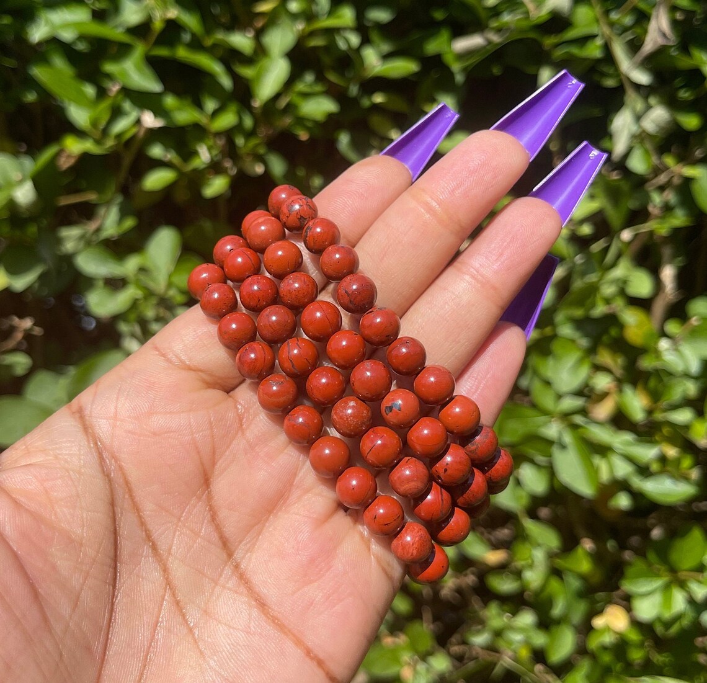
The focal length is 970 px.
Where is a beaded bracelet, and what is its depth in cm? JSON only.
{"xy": [352, 383], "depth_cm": 18.8}
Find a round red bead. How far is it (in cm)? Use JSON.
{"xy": [355, 487], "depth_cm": 18.2}
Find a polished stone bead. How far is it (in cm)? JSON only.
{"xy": [380, 448], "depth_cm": 18.4}
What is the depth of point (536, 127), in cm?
20.1
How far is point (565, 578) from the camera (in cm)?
22.0
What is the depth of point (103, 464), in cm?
17.8
